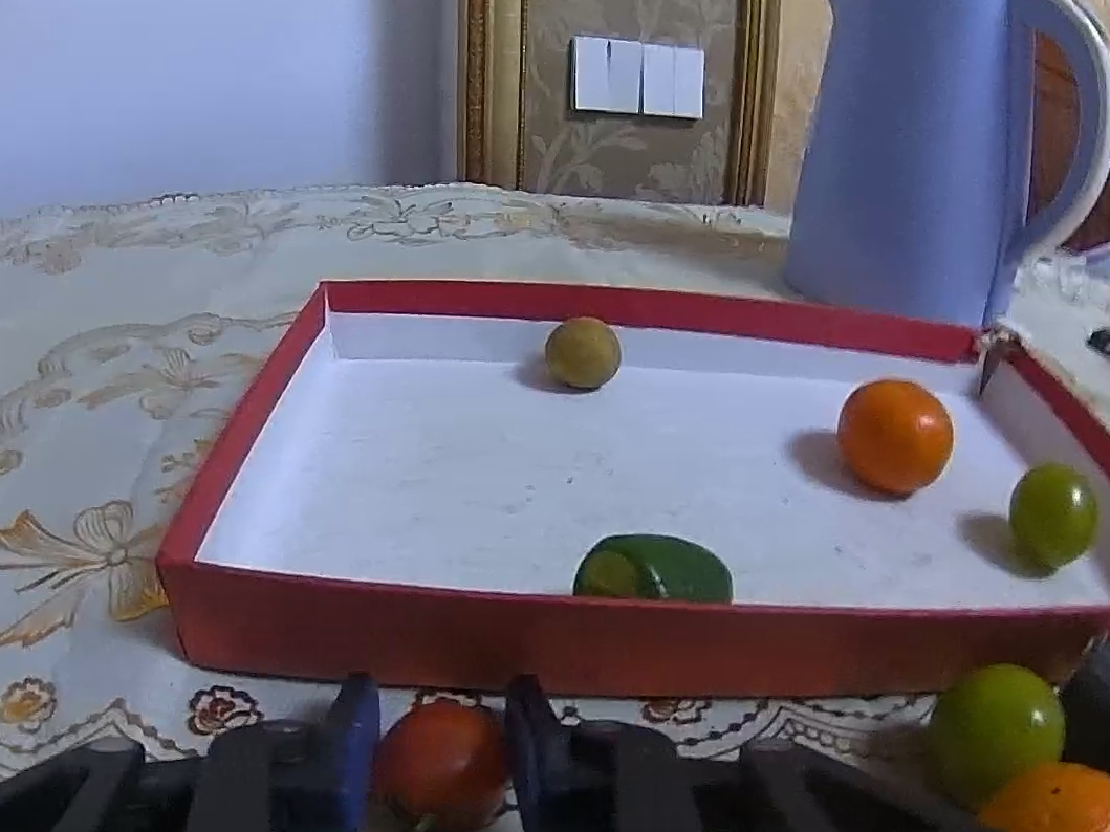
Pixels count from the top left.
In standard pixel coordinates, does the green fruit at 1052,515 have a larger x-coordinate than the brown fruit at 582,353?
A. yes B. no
A
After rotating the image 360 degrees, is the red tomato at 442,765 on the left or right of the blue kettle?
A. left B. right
A
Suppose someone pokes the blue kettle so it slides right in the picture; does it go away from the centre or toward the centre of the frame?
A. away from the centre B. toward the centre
A
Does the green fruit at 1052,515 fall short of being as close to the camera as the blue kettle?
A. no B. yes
A
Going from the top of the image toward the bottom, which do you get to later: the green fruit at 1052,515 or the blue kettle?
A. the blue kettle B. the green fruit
B
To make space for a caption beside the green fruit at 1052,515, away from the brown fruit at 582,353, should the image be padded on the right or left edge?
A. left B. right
B
